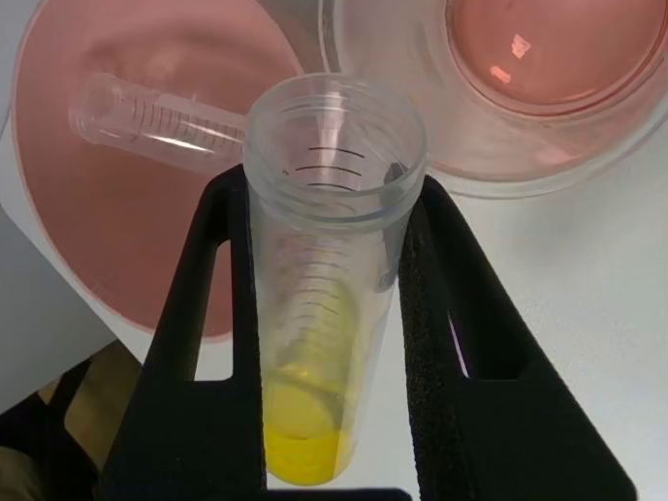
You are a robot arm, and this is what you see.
<question>Under 3.9 inches from the camera, pixel (576, 434)?</question>
<answer>Yes</answer>
<question>depth from camera for pixel (238, 428)
(Unit: inches) A rough figure will do. Spell it out.</question>
<answer>Three inches</answer>
<question>Tell me: pixel (545, 279) or pixel (216, 408), which is nearer the camera?</question>
<answer>Pixel (216, 408)</answer>
<question>Depth of pixel (553, 24) from the viewer? (Unit: inches) A rough figure will do. Spell it out.</question>
<answer>Nine inches</answer>
<question>Depth-wise, how much farther is pixel (126, 83) than pixel (657, 34)? (Unit: inches) A rough figure will do. Spell it out.</question>
<answer>Two inches</answer>
<question>What is the distance between pixel (238, 428) and pixel (545, 279), measured point to point? (Unit: inches) A rough figure will do. Spell it out.</question>
<answer>Eight inches</answer>
<question>Next, the distance between pixel (553, 24) and pixel (126, 83). (Unit: inches) A rough figure will do. Spell it out.</question>
<answer>Seven inches</answer>
